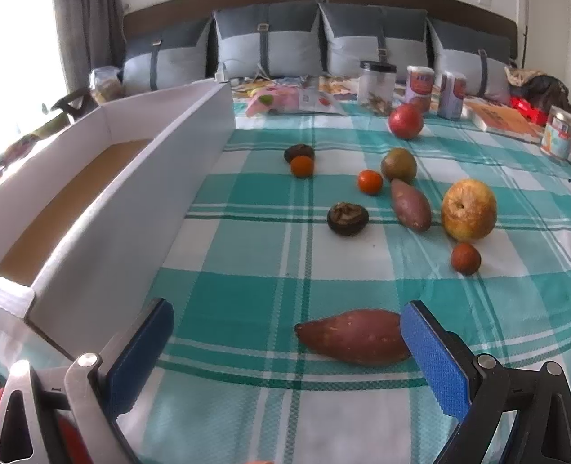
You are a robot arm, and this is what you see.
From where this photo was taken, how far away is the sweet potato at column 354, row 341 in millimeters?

165mm.

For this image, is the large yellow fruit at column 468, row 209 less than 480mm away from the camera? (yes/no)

Yes.

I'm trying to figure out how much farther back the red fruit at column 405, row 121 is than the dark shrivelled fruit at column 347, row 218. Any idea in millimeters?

153mm.

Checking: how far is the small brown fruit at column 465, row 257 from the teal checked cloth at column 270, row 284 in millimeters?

179mm.

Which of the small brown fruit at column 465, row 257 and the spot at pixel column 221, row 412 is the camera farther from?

The small brown fruit at column 465, row 257.

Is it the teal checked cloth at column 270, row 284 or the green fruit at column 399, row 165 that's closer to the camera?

The teal checked cloth.

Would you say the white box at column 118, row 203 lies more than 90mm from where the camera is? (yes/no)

Yes.

